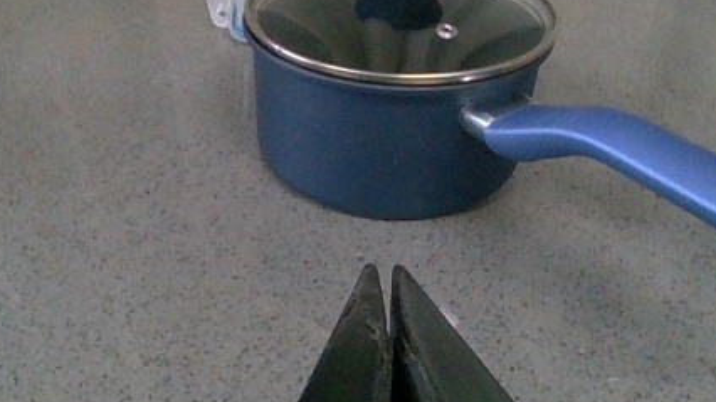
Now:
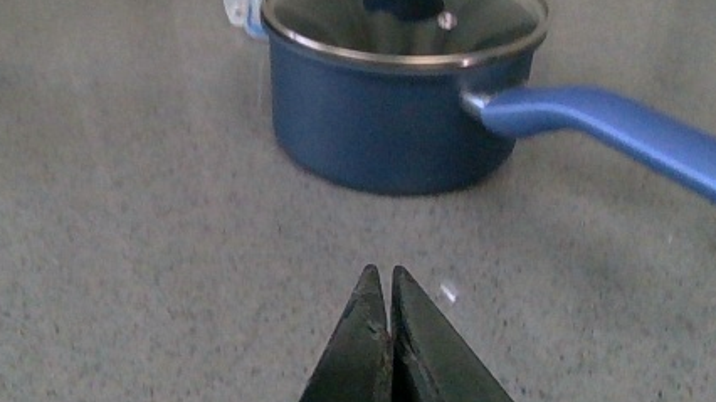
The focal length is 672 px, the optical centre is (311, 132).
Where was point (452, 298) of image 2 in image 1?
hidden
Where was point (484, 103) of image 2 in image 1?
[488, 123]
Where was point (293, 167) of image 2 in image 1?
[279, 186]
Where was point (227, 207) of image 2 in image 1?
[208, 233]
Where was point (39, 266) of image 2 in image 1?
out of view
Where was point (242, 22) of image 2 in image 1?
[227, 24]
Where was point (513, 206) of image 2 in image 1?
[517, 230]
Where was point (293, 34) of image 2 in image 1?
[279, 47]
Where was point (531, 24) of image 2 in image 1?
[538, 33]
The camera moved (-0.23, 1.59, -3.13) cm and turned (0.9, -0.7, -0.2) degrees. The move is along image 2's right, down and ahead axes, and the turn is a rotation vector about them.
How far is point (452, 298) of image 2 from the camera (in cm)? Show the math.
In image 1: hidden, so can't triangulate
Depth ≈ 32.4 cm
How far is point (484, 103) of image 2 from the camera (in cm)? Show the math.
In image 1: (488, 123)
Lens distortion: small
Corrected for the turn = (488, 123) rotated by (-0.9, 0.7, 0.2) degrees = (497, 134)
Shift in y = 134 - 103 = 31 px
Pixels from centre = 134 - 132 = 2 px
Depth = (focal length * move down - pixels from centre * move ahead) / shift = (672 * 1.59 - 2 * (-3.13)) / 31 = (1068.48 - (-6.26)) / 31 = 1074.74 / 31 = 34.7 cm
